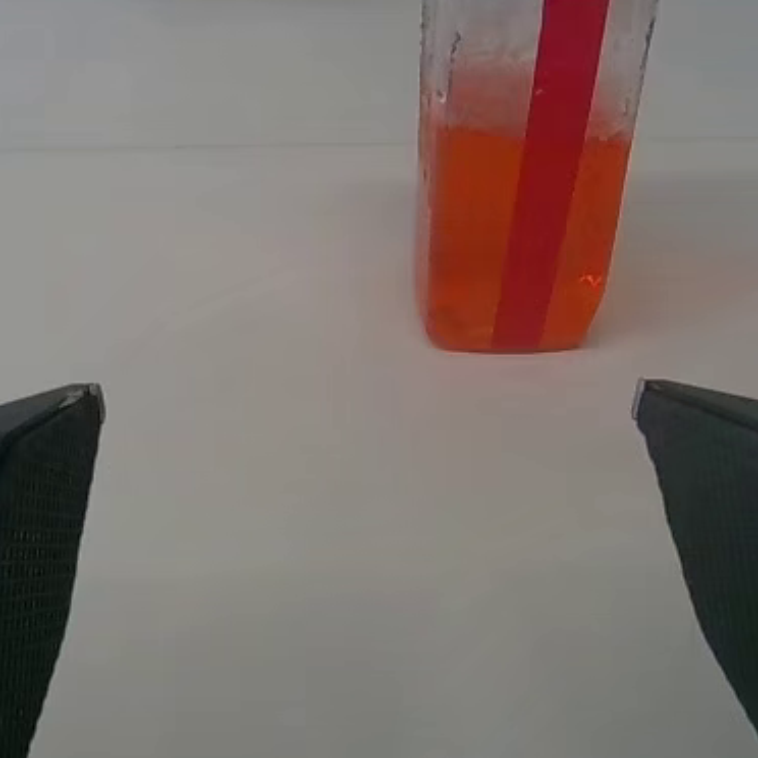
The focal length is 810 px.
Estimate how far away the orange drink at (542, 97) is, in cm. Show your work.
Physical span ≈ 4.4 cm
Edges: (421, 95), (639, 99)
Span in pixels = sqrt((639 - 421)^2 + (99 - 95)^2) = 218 px
Distance = focal length * physical span / span in pixels = 810 * 4.4 / 218 = 16.3 cm
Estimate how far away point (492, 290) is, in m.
0.186
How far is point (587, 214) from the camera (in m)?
0.174
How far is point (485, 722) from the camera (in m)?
0.115
